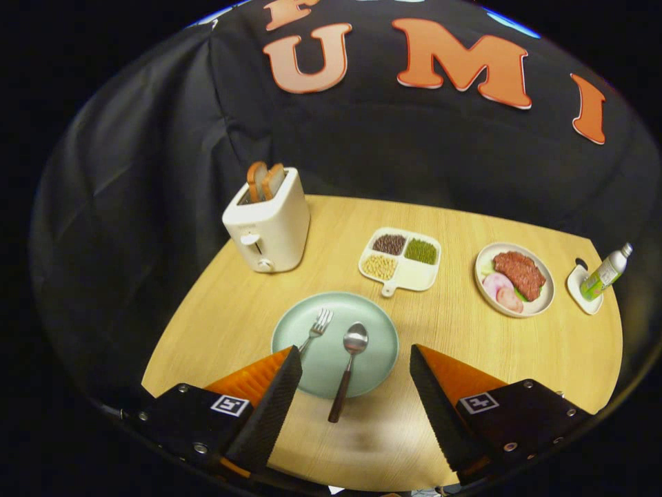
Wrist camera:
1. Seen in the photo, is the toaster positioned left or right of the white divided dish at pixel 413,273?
Left.
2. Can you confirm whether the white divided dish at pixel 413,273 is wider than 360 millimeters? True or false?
False.
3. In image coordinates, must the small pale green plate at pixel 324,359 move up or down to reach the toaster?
Up.
